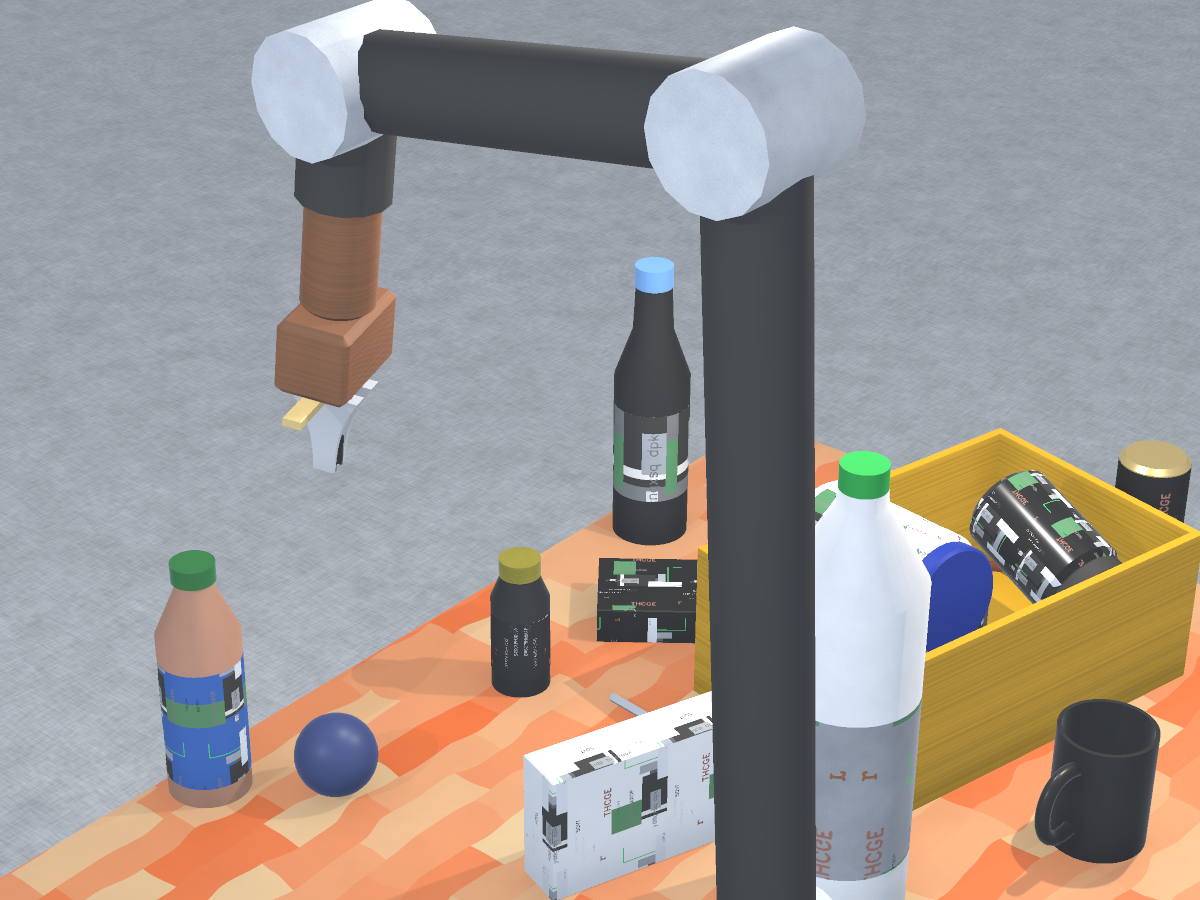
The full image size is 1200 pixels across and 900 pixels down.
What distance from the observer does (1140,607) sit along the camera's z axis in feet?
5.640

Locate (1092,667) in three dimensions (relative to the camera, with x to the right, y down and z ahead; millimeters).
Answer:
(345, 152, 1711)

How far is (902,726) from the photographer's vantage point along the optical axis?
147.1 centimetres

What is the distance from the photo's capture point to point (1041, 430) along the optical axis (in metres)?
3.571

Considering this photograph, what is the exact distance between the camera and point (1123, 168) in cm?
447.7

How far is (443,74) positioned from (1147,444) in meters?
0.784

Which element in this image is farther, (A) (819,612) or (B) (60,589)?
(B) (60,589)

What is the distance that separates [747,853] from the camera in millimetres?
1295

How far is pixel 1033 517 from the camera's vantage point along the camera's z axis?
1.738 metres

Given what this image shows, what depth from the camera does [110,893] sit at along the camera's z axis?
1.560 m

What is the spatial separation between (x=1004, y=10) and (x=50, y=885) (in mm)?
4096

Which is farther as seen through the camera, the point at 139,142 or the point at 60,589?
the point at 139,142

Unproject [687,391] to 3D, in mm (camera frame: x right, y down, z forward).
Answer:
(68, -46, 1902)

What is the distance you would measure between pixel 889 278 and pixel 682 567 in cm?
224.7

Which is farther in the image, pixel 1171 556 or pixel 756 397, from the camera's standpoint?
pixel 1171 556

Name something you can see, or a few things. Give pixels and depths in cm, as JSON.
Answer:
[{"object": "bottle", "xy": [866, 684], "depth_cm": 144.4}]

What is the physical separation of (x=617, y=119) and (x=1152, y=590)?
2.371 ft

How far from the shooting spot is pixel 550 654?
180.8 cm
